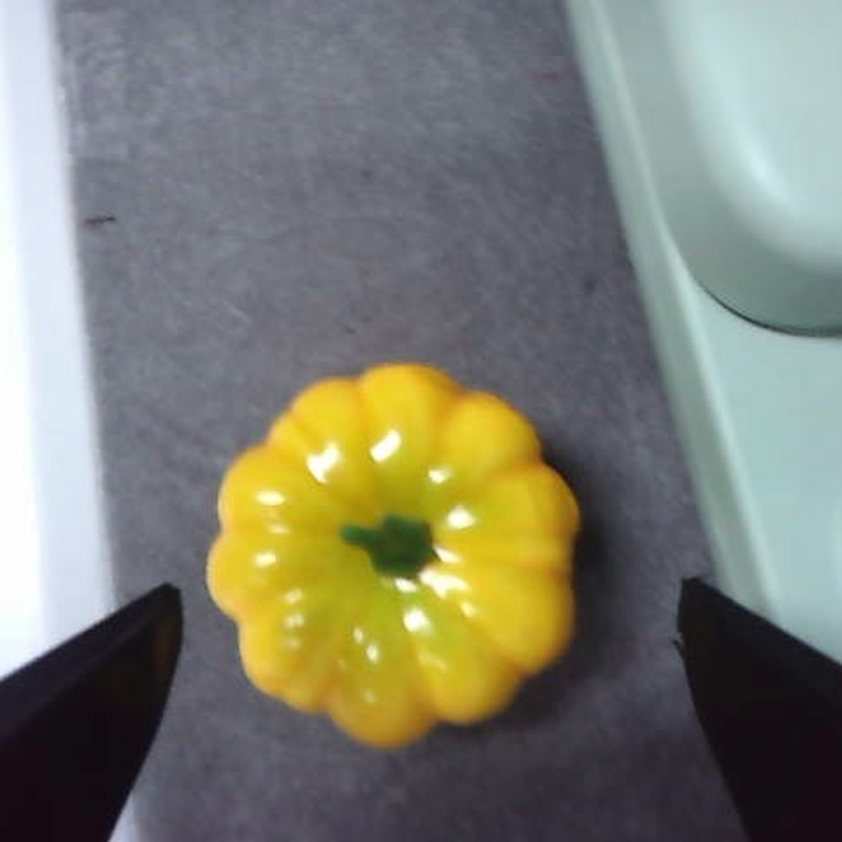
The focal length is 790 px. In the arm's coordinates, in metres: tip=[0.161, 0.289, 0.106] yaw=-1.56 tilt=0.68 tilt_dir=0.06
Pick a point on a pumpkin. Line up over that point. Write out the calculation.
Pumpkin: at (393, 553)
Going straight down, the gripper lands at: (439, 621)
Offset right in the image ≈ -0.009 m
Offset up in the image ≈ 0.013 m
Image right, in the arm's axes = (cos(yaw), sin(yaw)) = (cos(-1.56), sin(-1.56)) = (0.011, -1.000)
Image up, in the arm's axes = (-sin(yaw), cos(yaw)) = (1.000, 0.011)
Move = offset right × image right + offset up × image up = -0.009 × (0.011, -1.000) + 0.013 × (1.000, 0.011) = (0.013, 0.009) m
New position = tip + move = (0.161, 0.289) + (0.013, 0.009) = (0.174, 0.298) m
Length of the move = √(0.013² + 0.009²) = 0.016 m
Lined up before the move (within 0.02 m)? 0.016 < 0.02, so yes
